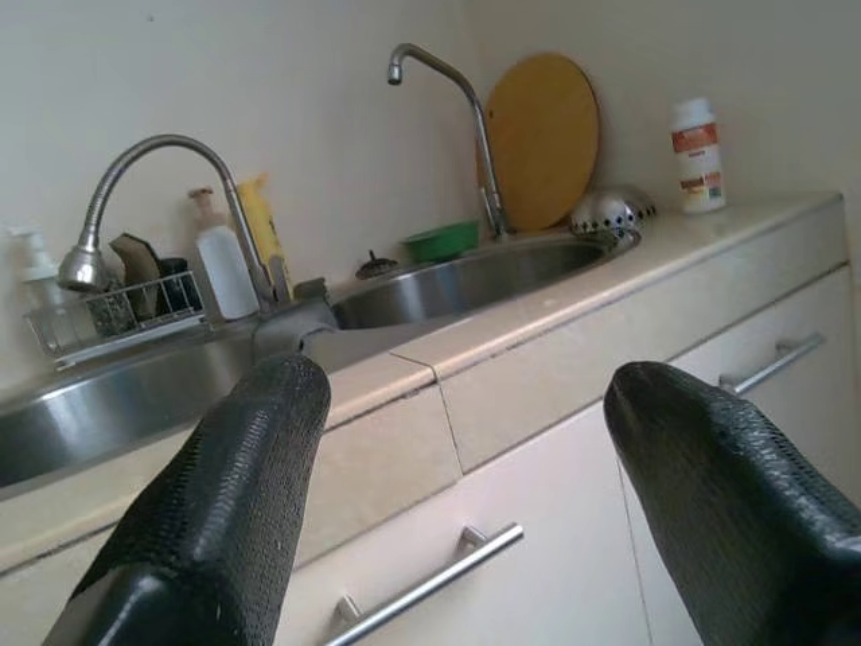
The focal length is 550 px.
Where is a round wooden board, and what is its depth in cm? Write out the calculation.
Position in the image: (542, 106)
Edge pixels: (530, 57), (562, 217)
Apparent size = √((562 − 530)² + (217 − 57)²) = 163 px
Actual size ≈ 27.6 cm
Distance from the camera = focal length × actual size / apparent size = 550 × 27.6 / 163 = 93.1 cm
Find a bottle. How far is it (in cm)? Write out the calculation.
Position in the image: (694, 127)
Edge pixels: (690, 101), (706, 211)
Apparent size = √((706 − 690)² + (211 − 101)²) = 111 px
Actual size ≈ 13.7 cm
Distance from the camera = focal length × actual size / apparent size = 550 × 13.7 / 111 = 67.9 cm
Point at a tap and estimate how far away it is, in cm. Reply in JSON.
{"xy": [405, 50], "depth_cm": 79.6}
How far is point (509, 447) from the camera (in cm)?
40.9
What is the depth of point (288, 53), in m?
0.872
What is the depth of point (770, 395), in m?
0.571
